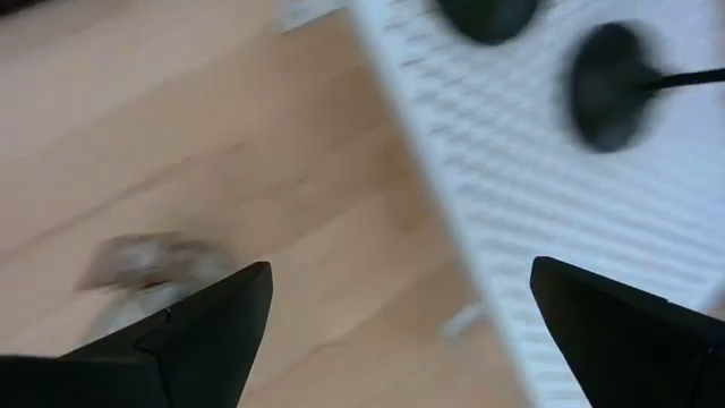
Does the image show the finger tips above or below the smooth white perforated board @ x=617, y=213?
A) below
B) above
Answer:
A
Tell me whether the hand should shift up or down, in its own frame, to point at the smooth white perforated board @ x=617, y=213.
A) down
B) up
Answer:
A
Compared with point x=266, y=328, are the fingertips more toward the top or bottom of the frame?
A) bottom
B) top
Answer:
B
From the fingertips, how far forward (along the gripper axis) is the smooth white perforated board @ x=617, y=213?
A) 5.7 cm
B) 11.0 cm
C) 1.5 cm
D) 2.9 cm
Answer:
B
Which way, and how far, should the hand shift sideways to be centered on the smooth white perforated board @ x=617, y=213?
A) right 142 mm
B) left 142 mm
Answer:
A
